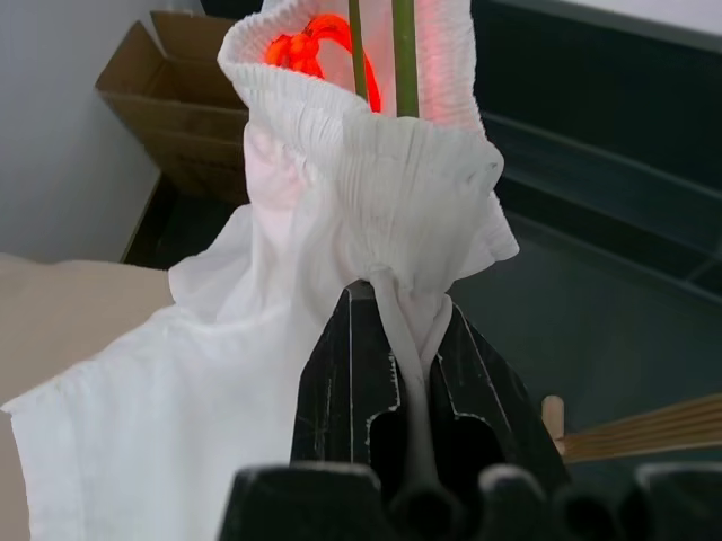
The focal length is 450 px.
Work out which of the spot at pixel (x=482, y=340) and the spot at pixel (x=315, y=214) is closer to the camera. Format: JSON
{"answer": "spot at pixel (x=482, y=340)"}
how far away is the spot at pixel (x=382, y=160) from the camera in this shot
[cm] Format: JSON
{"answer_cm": 7.3}
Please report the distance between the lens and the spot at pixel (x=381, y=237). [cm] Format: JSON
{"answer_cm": 7.7}
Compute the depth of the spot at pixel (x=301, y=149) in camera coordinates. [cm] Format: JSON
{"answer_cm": 11.4}
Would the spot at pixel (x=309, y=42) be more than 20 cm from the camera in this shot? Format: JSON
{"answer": false}
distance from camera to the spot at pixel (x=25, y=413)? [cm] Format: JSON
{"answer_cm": 27.9}
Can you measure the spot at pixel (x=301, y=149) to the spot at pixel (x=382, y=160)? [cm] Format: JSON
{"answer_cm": 4.7}
